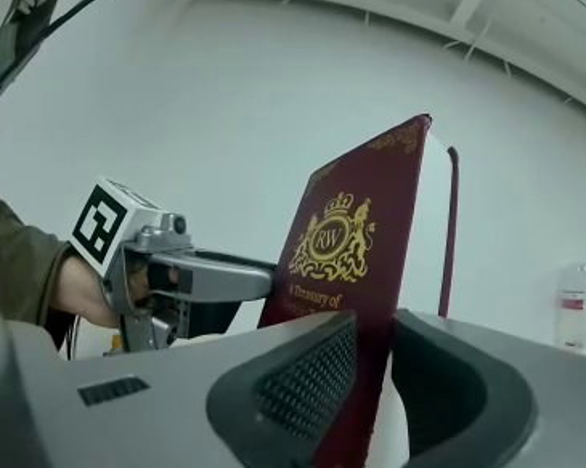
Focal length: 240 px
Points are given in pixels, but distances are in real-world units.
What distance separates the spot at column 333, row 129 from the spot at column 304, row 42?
27.0 inches

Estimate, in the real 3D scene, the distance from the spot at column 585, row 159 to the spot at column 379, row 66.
70.4 inches

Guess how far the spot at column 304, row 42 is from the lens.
49.6 inches

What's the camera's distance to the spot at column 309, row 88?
47.4 inches

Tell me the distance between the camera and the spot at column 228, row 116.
48.4 inches

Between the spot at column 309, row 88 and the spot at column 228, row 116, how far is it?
18.0 inches

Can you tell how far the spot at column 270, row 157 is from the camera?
45.9 inches

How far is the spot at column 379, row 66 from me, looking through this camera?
46.4 inches

